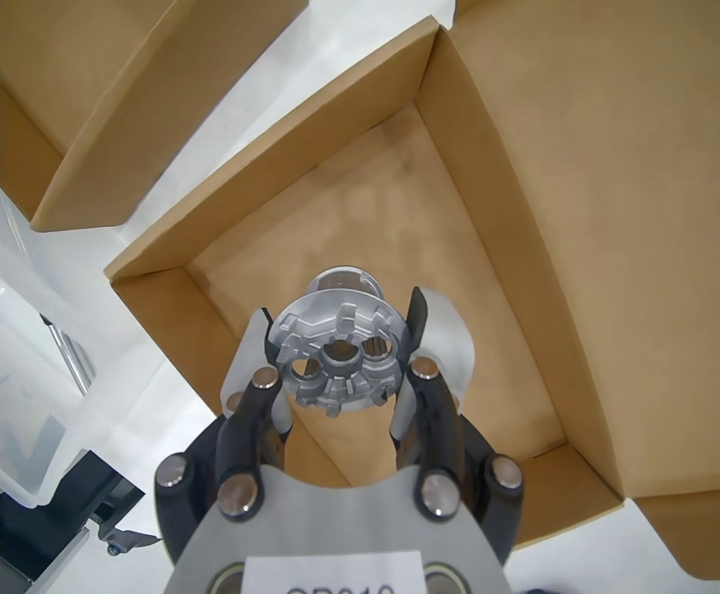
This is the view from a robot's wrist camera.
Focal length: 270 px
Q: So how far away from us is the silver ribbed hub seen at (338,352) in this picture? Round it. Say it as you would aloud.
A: eleven centimetres
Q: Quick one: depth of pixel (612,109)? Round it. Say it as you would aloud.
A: ten centimetres
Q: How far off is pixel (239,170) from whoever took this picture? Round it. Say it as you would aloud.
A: thirteen centimetres
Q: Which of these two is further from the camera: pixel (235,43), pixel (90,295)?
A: pixel (90,295)
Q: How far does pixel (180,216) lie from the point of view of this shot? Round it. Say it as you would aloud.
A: fourteen centimetres
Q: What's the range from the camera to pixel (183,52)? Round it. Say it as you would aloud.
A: twelve centimetres
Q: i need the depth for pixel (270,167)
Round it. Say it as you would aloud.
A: fourteen centimetres
